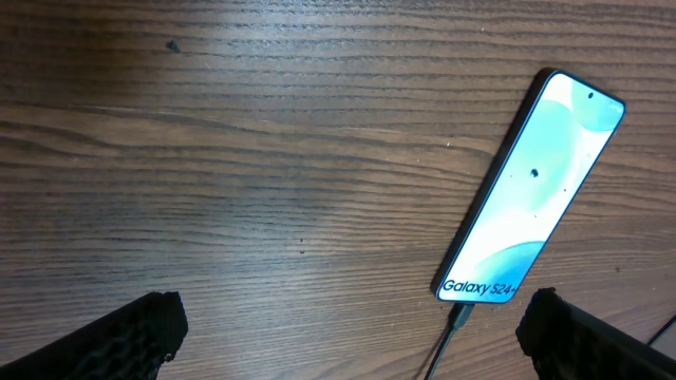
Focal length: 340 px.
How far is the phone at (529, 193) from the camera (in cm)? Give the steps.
Actual size ≈ 15.5 cm
Endpoints: (475, 302), (585, 84)
Size in pixels = √((585 − 475)² + (302 − 84)²) = 244 px
Depth = focal length × actual size ÷ size in pixels = 340 × 15.5 ÷ 244 = 21.6 cm
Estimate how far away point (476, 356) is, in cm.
29.5
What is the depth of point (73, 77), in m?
0.121
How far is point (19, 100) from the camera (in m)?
0.118
